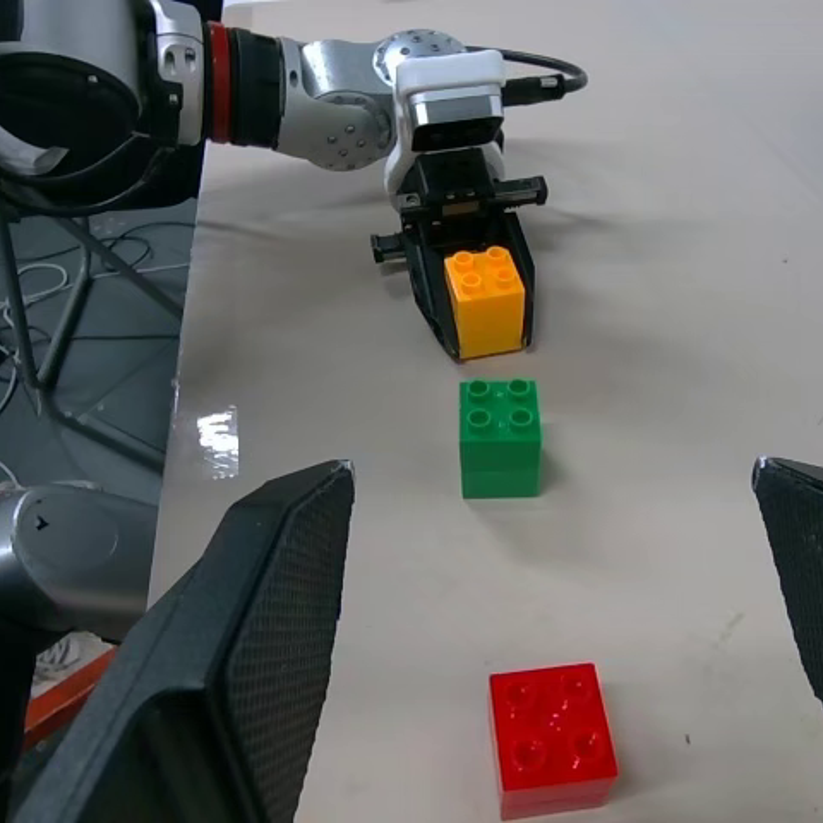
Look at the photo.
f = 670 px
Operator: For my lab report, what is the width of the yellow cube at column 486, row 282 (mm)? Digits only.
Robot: 31
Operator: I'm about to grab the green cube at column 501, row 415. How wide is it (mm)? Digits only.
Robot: 28
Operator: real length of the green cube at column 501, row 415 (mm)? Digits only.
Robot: 42
